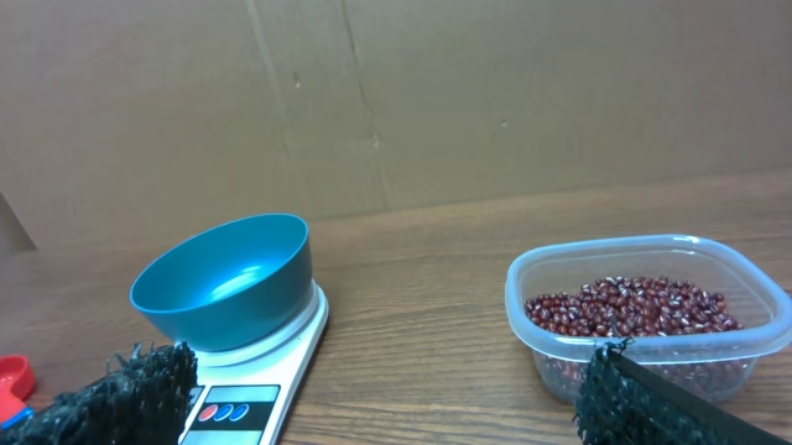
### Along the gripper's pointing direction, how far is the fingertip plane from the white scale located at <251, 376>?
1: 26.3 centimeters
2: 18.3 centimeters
2

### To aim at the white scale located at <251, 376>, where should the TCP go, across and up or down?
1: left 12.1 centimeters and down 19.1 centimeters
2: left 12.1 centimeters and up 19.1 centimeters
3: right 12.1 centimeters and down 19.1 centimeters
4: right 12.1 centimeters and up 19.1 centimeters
1

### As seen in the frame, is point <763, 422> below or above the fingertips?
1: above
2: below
2

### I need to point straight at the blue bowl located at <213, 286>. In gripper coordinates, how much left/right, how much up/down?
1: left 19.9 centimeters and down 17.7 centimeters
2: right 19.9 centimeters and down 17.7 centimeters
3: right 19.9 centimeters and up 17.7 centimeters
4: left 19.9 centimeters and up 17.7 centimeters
1

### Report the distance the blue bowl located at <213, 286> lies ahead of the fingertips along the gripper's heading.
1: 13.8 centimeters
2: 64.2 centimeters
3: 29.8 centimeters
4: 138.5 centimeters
3

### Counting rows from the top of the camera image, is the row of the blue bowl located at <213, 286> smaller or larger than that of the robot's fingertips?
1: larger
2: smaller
2

